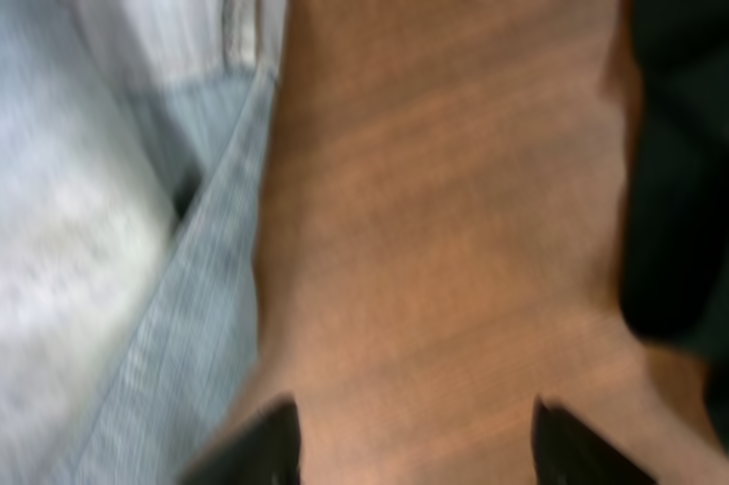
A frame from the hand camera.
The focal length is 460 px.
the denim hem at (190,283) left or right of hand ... Left
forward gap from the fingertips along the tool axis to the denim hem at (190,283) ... 0.075m
